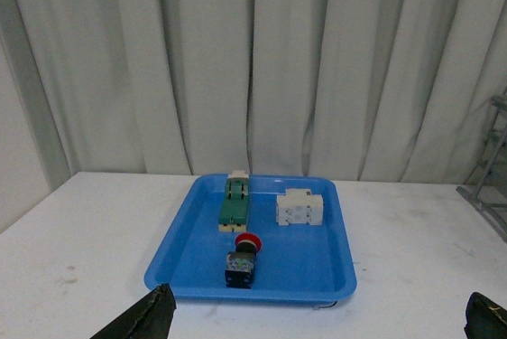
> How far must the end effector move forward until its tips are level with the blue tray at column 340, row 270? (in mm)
297 mm
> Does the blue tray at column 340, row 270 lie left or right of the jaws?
right
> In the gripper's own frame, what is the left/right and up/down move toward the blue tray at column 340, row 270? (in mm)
right: 70 mm / down: 235 mm
